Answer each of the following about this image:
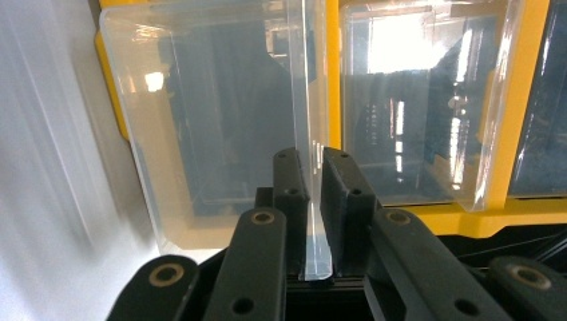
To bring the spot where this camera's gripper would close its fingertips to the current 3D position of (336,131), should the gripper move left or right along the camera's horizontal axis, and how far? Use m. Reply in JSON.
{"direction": "right", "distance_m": 0.019}

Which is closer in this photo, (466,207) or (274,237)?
(274,237)

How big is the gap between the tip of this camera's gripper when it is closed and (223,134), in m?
0.055

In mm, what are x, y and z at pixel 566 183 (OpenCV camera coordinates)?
(168, 14, 171)

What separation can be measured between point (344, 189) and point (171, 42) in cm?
9.4

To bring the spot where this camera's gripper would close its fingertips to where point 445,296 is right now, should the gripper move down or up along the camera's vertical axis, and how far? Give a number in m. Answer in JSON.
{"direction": "down", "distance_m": 0.017}

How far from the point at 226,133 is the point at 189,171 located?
29 millimetres

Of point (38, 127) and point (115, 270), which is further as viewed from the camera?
point (115, 270)

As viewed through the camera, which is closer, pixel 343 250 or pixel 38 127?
pixel 343 250

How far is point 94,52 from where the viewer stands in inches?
5.58

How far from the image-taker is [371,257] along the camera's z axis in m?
0.077

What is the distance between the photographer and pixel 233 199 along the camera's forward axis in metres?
0.163

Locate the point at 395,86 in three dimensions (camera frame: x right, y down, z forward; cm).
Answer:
(6.1, -4.0, 15.8)

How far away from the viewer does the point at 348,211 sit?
0.076 m

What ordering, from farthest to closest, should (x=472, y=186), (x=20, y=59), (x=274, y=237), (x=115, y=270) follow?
(x=472, y=186) → (x=115, y=270) → (x=20, y=59) → (x=274, y=237)

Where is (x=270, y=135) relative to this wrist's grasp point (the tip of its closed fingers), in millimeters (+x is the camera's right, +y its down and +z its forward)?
(-15, -19, 35)

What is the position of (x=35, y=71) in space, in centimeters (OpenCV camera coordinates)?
(-9.4, -3.4, 11.0)

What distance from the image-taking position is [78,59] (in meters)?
0.131

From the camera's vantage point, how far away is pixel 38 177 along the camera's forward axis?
0.109 metres

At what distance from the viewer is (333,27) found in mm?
139

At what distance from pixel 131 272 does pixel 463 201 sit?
0.641 feet

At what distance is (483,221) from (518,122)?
5.8 cm

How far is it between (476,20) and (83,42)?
0.192 meters

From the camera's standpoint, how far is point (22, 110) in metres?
0.104

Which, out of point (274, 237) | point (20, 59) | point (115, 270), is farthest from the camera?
point (115, 270)

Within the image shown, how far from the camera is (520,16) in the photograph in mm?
135

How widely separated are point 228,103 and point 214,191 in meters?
0.051
